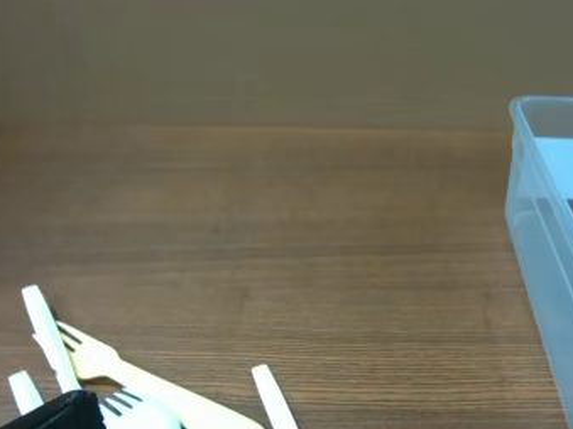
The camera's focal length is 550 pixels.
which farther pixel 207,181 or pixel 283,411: pixel 207,181
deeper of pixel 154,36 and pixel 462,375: pixel 154,36
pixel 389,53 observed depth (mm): 569
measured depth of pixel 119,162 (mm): 569
